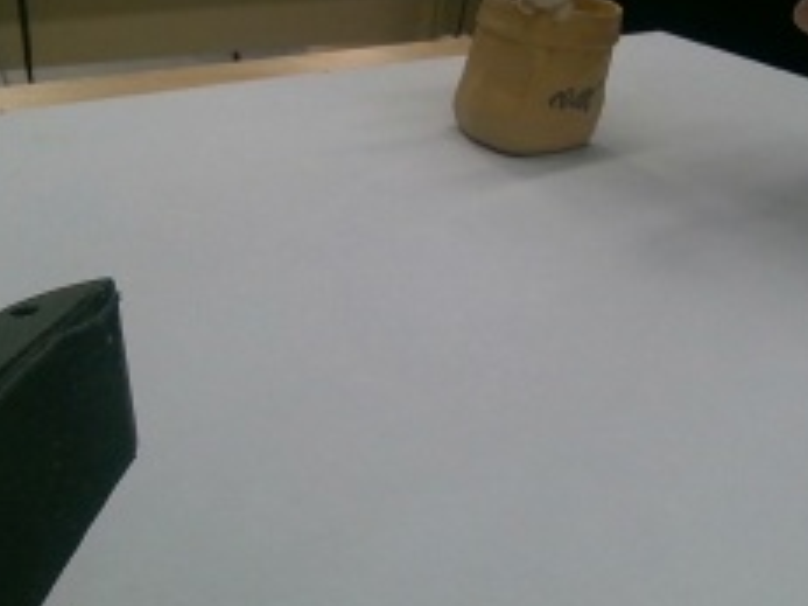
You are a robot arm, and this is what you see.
required jaw opening for the tan pen holder near 533,85 (inches)	2.9
